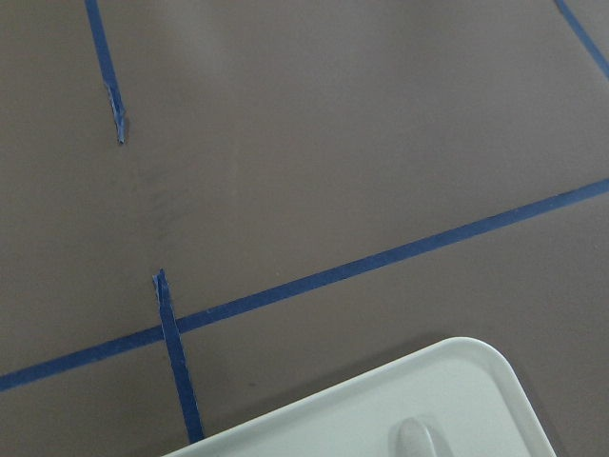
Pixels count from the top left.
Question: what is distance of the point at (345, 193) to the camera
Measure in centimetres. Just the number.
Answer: 32

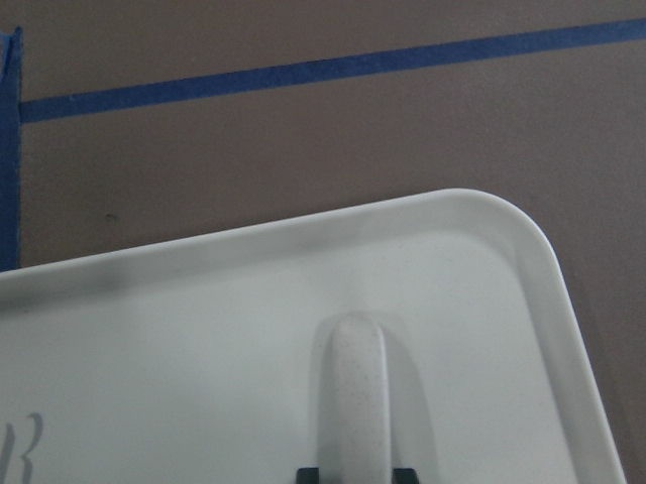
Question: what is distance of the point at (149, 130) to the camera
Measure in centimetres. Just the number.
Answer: 19

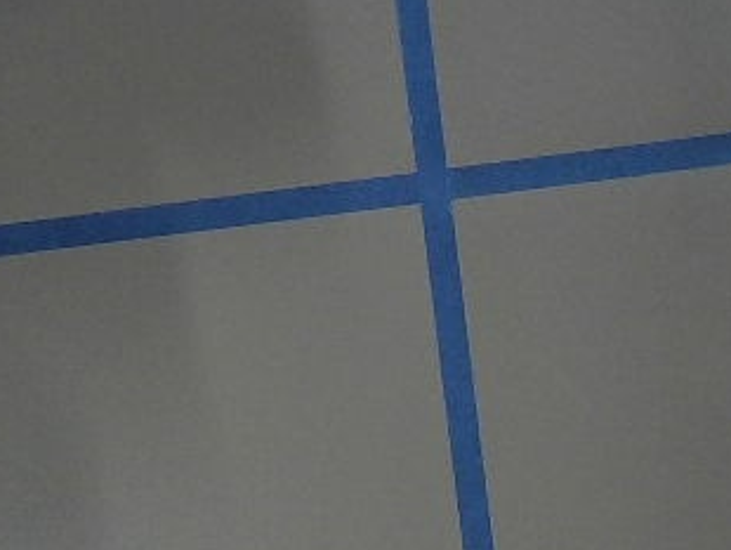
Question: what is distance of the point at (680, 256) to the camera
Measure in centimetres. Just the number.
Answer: 35

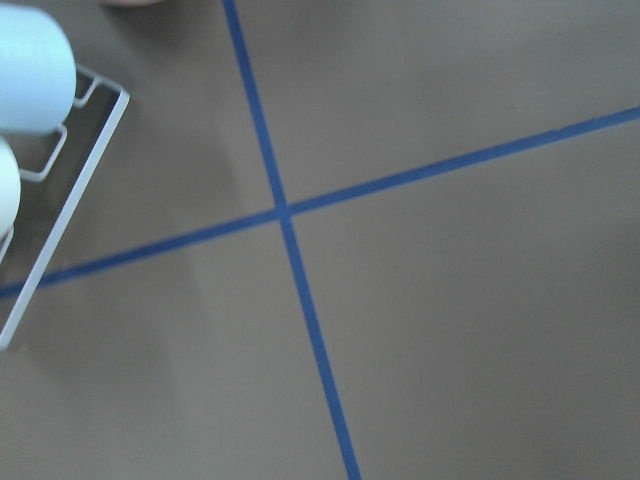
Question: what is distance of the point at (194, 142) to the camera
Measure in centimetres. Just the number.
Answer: 38

